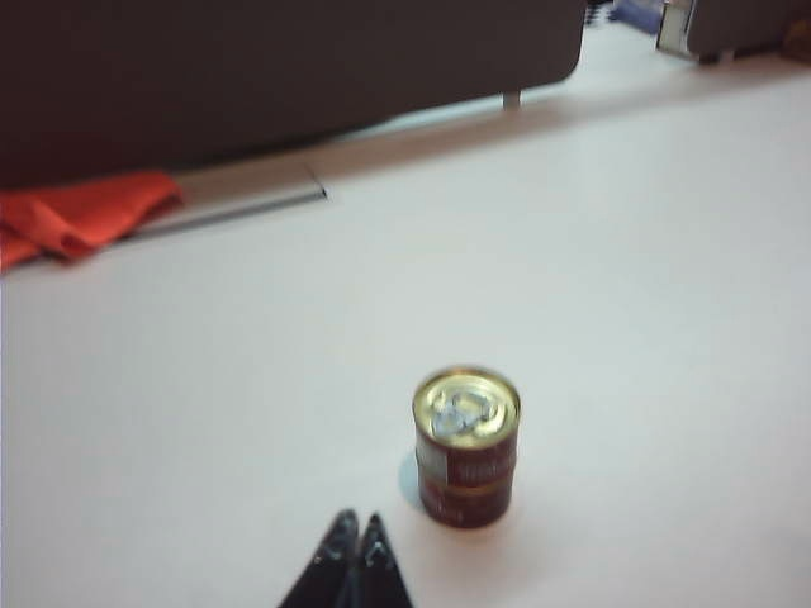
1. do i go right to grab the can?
Yes
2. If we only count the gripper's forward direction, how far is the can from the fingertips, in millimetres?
164
